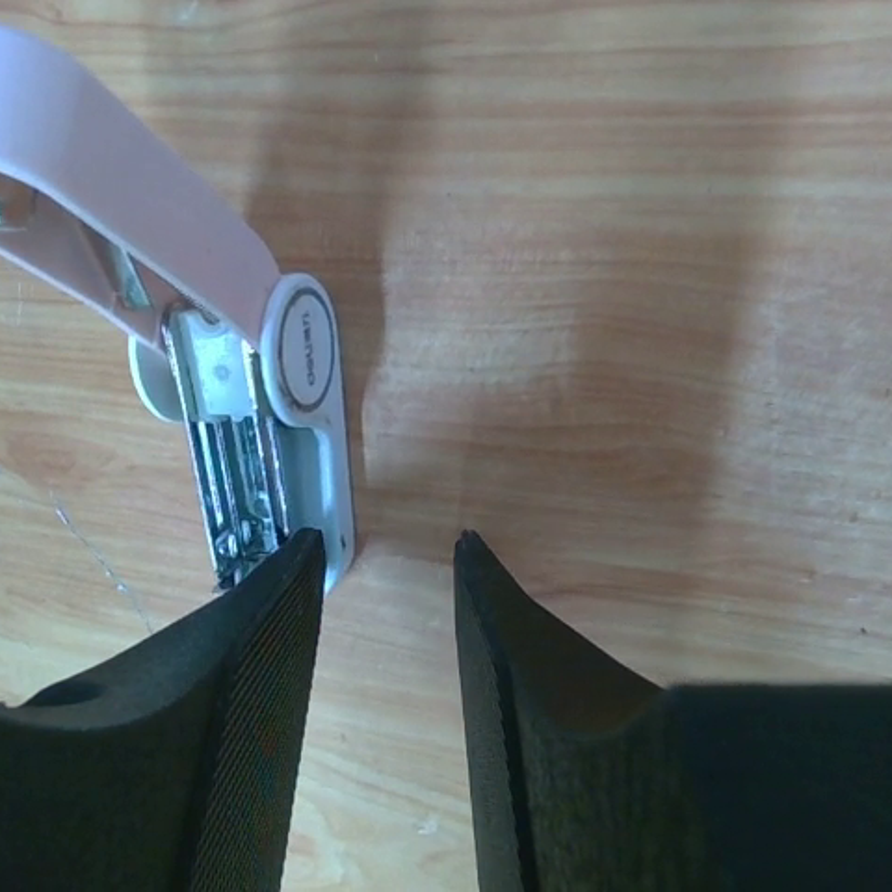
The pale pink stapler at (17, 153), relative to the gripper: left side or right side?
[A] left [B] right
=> A
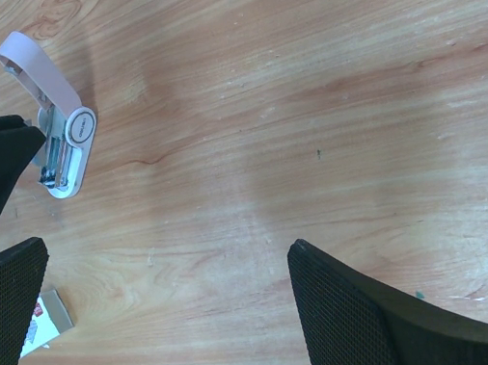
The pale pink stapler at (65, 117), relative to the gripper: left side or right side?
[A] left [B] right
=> A
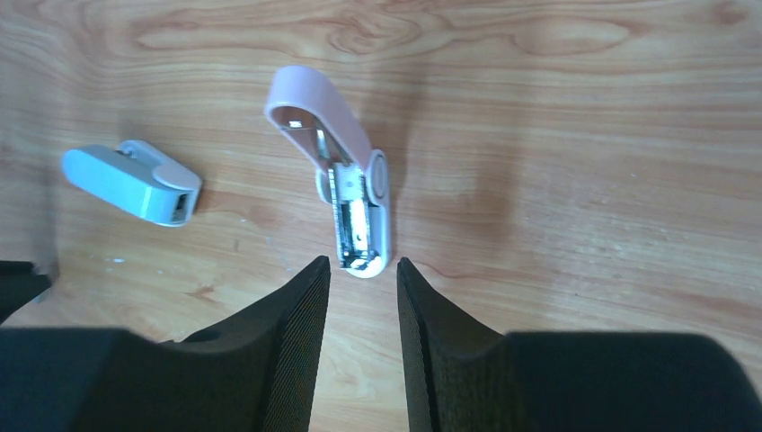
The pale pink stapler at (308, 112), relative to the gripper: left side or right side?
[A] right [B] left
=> B
